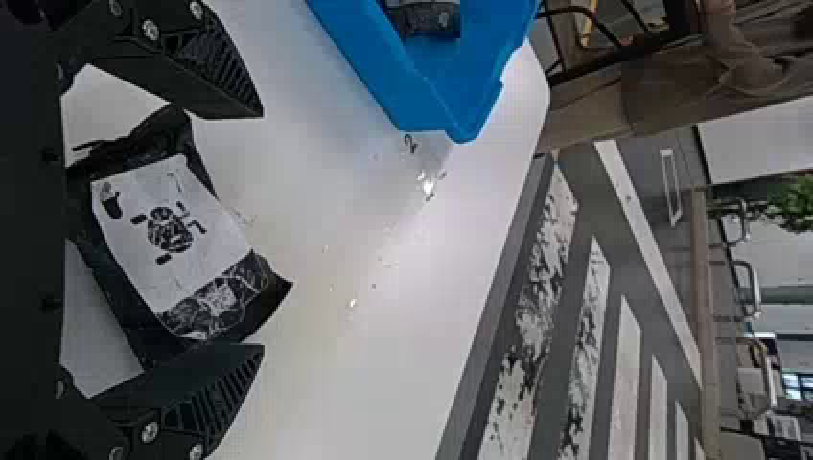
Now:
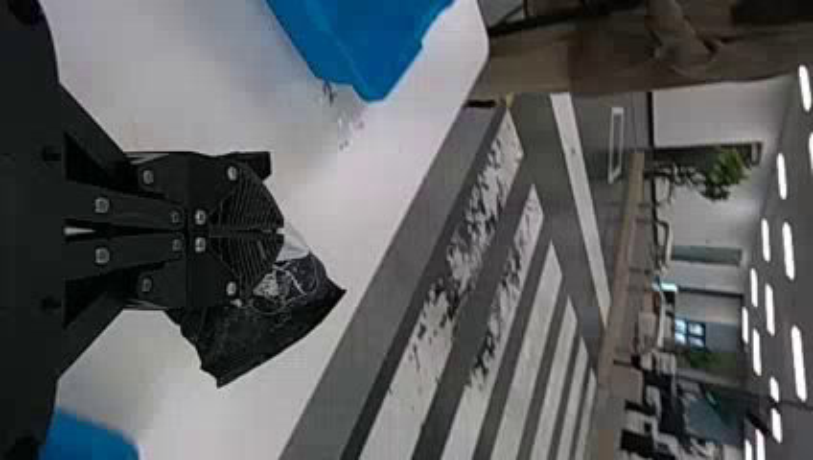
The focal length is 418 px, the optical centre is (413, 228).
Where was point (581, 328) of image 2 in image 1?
[674, 390]
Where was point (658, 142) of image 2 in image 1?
[716, 179]
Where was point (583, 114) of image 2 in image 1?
[630, 159]
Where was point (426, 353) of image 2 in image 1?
[508, 431]
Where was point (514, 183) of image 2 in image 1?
[574, 236]
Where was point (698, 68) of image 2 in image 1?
[771, 86]
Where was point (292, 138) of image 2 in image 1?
[379, 195]
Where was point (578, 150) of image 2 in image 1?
[633, 196]
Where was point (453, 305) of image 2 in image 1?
[530, 374]
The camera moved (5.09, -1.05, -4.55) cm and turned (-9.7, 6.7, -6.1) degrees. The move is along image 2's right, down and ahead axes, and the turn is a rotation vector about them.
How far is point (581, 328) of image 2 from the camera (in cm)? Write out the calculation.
Match in image 1: (674, 390)
Lens distortion: small
With the camera's turn undone = (674, 390) rotated by (9.7, -6.7, 6.1) degrees = (587, 327)
Parallax in x = 587 - 581 = 6 px, too small to triangulate
Estimated depth ≈ 492.0 cm
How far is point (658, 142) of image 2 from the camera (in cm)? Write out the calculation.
Match in image 1: (716, 179)
Lens distortion: small
With the camera's turn undone = (716, 179) rotated by (9.7, -6.7, 6.1) degrees = (661, 141)
Parallax in x = 661 - 658 = 3 px, too small to triangulate
Estimated depth ≈ 904.9 cm
